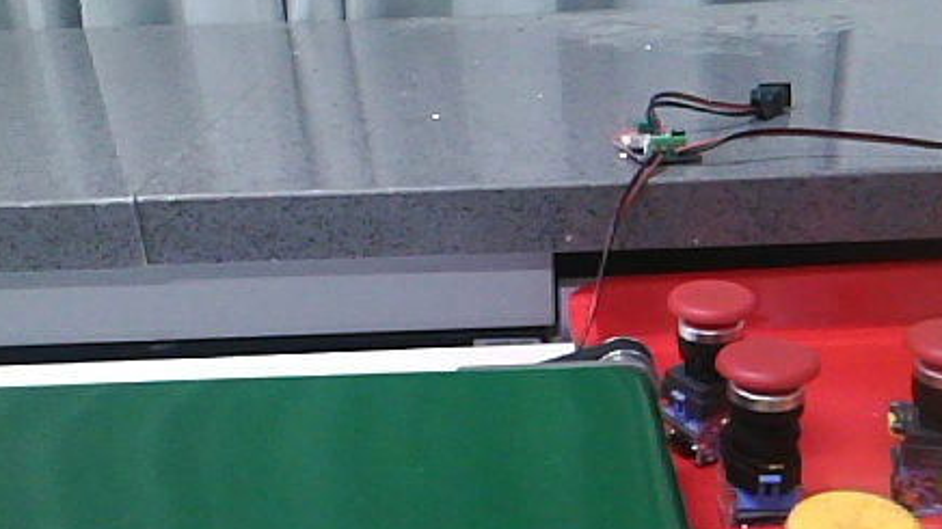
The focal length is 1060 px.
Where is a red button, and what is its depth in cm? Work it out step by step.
Position in the image: (757, 363)
Edge pixels: (718, 365), (819, 365)
Span in the image = 819 - 718 = 101 px
Actual span ≈ 3.7 cm
Depth = focal length · actual span / span in the image = 1060 · 3.7 / 101 = 38.8 cm
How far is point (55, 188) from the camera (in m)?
0.58
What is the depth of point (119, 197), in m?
0.56
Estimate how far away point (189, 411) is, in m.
0.40
